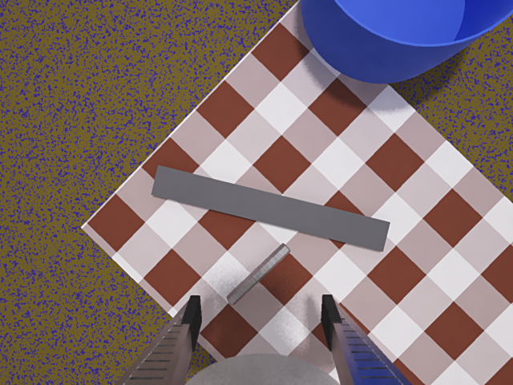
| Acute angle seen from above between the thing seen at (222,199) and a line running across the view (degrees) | 14 deg |
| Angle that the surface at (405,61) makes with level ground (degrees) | 89 deg |
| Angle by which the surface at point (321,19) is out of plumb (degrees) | 1 deg |
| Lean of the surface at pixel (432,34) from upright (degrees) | 90 deg |
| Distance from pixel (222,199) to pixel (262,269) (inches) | 2 inches |
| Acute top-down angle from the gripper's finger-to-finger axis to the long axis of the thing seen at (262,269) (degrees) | 43 deg |
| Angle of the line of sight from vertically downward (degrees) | 1 deg |
